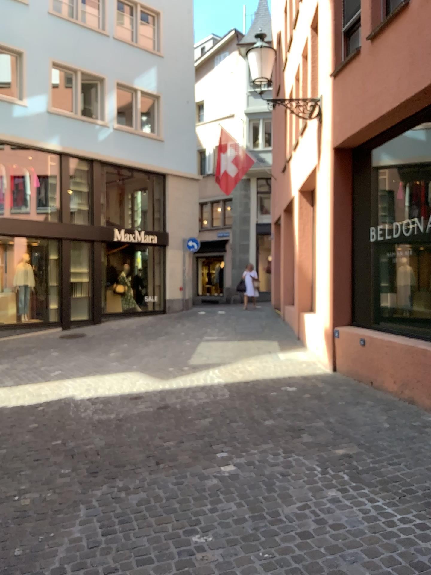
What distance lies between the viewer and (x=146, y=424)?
4934 mm

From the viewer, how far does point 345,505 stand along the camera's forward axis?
9.77ft

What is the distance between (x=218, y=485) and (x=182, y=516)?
469 mm

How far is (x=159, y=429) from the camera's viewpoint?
4762mm

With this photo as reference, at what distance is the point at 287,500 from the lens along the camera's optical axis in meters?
3.07

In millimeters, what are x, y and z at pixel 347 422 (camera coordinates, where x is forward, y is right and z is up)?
(4566, 1246, -1292)

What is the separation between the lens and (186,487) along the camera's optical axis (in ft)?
11.1

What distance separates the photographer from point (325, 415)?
4.83 metres

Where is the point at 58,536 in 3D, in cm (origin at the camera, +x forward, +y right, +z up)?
(285, -94, -148)

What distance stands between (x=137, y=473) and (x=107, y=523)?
2.40 feet

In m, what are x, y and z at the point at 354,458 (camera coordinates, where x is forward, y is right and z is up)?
(3.71, 1.07, -1.33)

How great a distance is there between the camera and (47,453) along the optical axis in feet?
14.1

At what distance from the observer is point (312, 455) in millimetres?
3809

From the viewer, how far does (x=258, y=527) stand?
9.07ft
